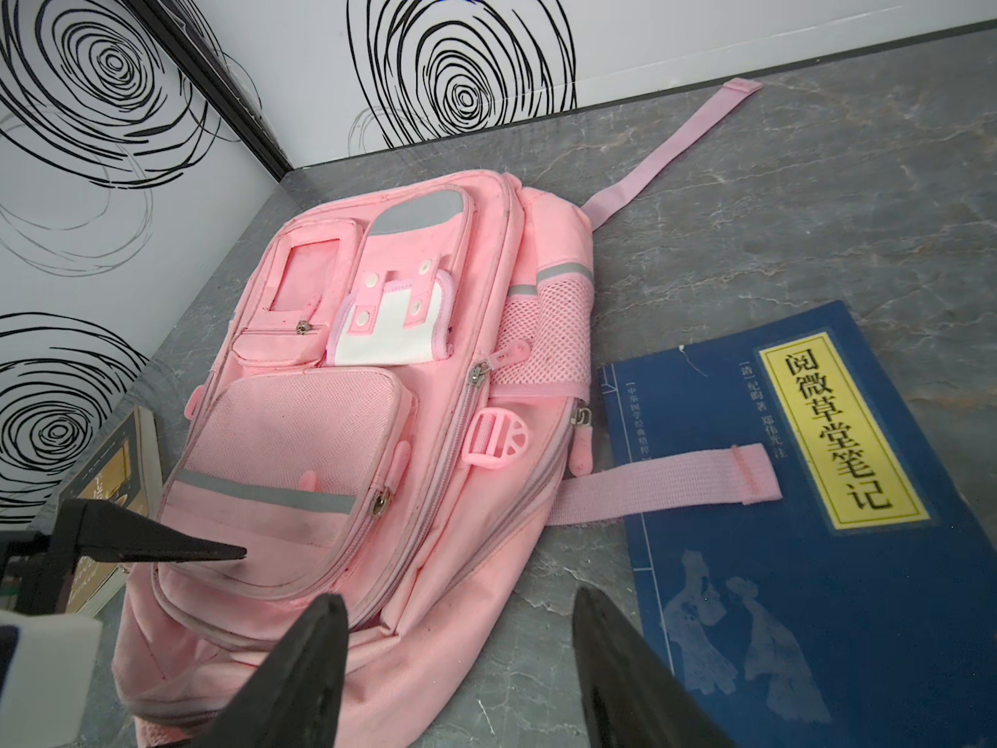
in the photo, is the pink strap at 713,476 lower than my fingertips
no

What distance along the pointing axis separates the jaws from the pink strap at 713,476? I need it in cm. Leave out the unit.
10.6

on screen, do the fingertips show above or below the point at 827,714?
above

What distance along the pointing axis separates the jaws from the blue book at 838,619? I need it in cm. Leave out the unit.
4.6

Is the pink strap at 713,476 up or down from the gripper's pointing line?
down

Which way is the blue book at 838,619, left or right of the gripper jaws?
right

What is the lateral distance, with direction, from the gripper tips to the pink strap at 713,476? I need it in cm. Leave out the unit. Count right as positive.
13.5

